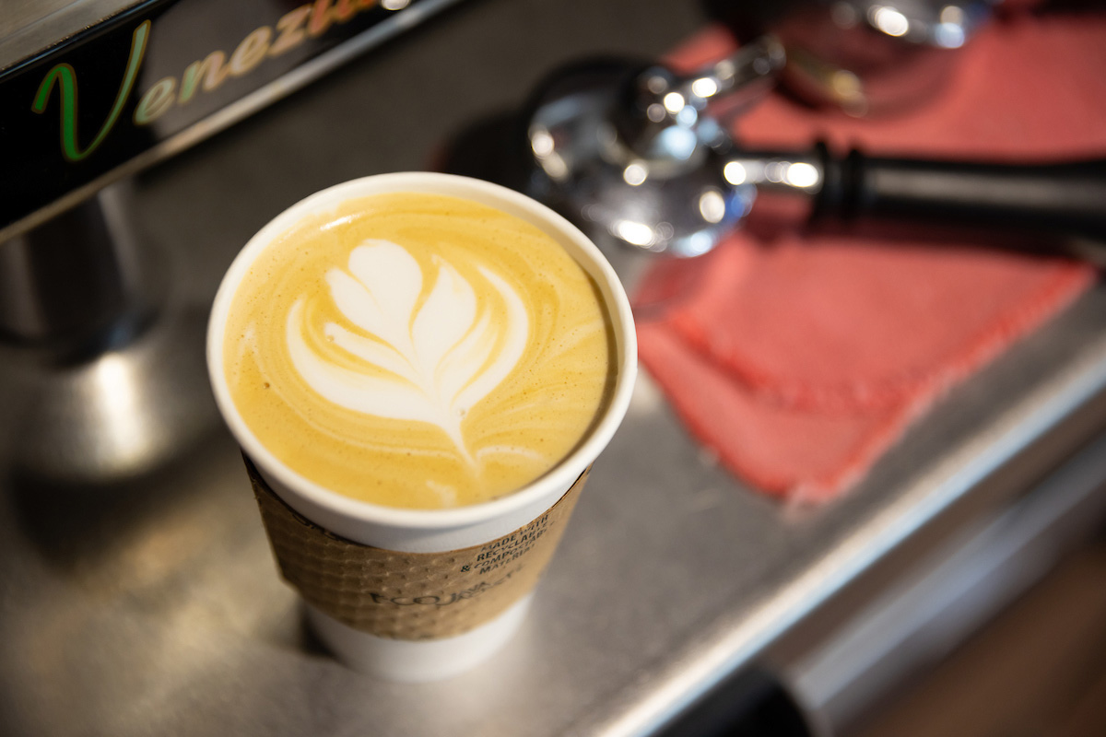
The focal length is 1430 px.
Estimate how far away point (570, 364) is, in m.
0.328
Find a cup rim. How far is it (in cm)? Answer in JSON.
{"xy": [452, 513], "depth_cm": 29.4}
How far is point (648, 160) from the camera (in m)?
0.434
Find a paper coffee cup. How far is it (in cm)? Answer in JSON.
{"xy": [420, 553], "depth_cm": 30.6}
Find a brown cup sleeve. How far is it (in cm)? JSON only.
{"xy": [409, 576], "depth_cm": 31.6}
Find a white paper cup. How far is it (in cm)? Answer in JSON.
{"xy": [428, 521], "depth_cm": 29.2}
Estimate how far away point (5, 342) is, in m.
0.429
